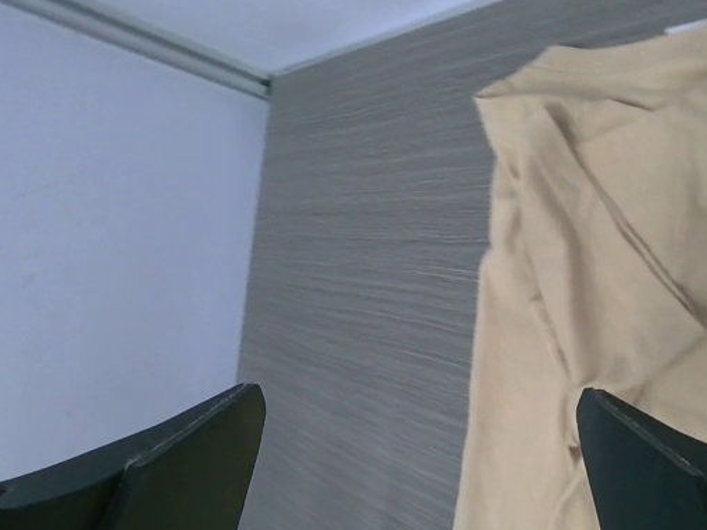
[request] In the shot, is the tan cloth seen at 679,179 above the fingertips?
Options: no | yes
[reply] yes
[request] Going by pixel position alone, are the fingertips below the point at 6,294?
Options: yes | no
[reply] yes
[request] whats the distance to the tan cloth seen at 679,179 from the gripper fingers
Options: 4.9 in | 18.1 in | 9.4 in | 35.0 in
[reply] 9.4 in
